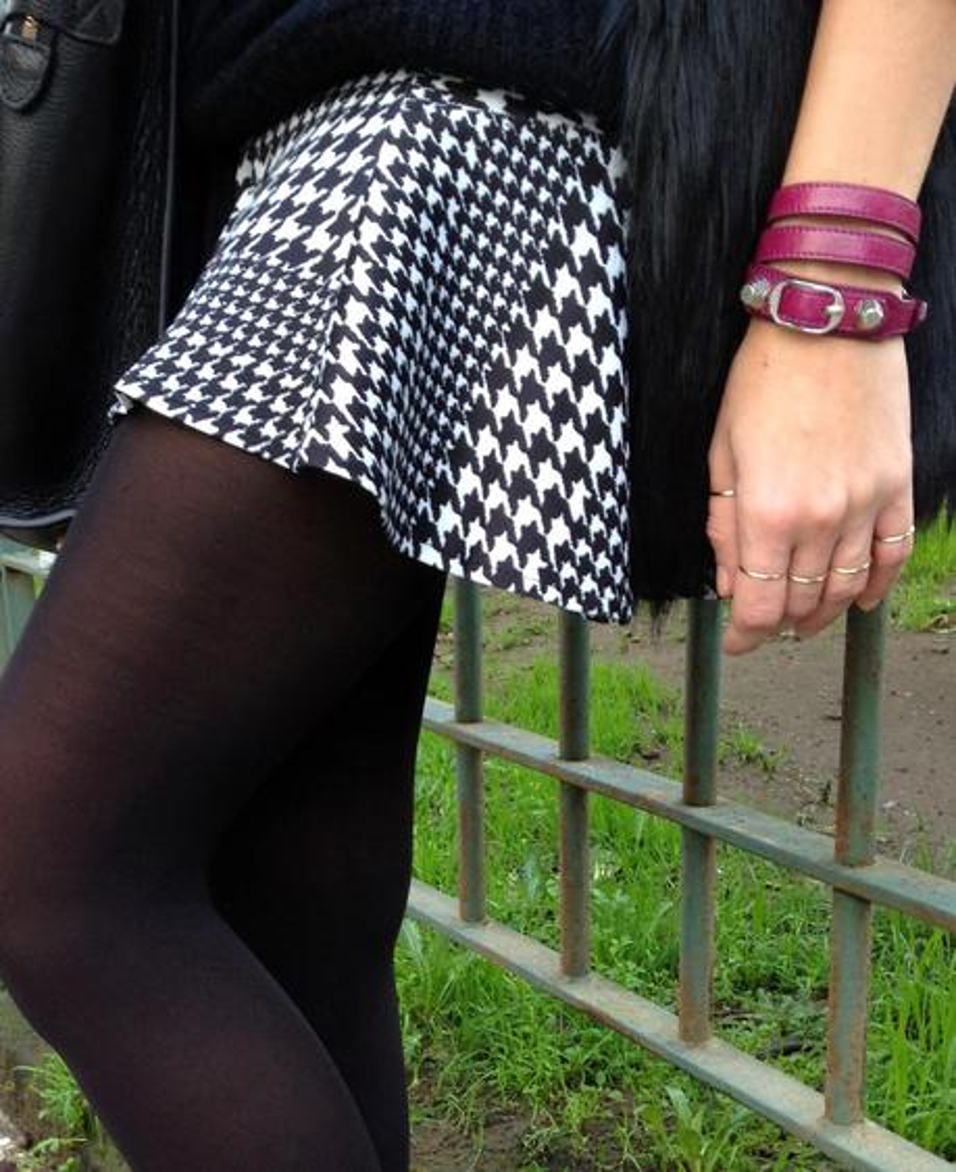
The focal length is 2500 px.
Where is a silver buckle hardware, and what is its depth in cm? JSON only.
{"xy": [811, 286], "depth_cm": 98.0}
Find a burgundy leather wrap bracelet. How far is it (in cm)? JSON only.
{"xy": [827, 304], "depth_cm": 97.5}
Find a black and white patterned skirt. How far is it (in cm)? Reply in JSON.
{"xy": [425, 327], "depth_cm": 99.8}
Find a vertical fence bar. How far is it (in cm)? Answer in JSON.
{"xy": [854, 856], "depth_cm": 142.5}
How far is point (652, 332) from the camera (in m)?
1.012
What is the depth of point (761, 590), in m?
1.000
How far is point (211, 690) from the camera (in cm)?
98.7
